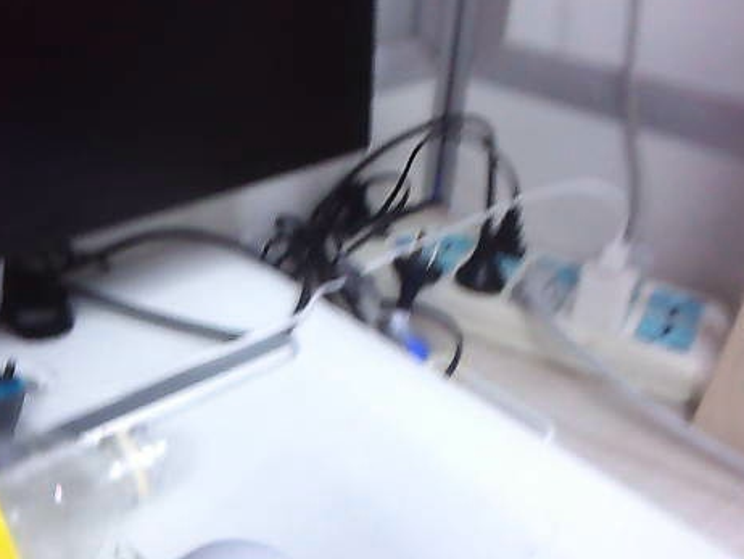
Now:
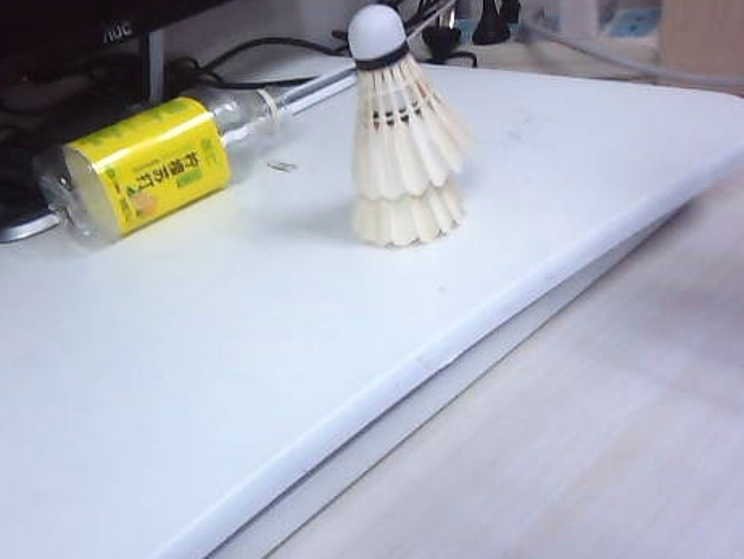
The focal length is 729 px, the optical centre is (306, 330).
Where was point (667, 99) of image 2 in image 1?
out of view
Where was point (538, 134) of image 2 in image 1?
out of view
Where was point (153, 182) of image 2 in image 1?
out of view
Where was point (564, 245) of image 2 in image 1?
out of view
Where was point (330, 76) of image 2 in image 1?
[256, 342]
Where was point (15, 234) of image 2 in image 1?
out of view
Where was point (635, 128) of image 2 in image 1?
out of view
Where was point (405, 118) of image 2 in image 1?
out of view
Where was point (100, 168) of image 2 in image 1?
out of view
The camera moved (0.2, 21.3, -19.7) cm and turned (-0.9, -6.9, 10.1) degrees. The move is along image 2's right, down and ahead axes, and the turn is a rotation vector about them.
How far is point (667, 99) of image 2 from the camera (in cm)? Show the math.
In image 1: out of view, so can't triangulate
Estimated depth ≈ 46.2 cm
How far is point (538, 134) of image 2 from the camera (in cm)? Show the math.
In image 1: out of view, so can't triangulate
Estimated depth ≈ 45.9 cm
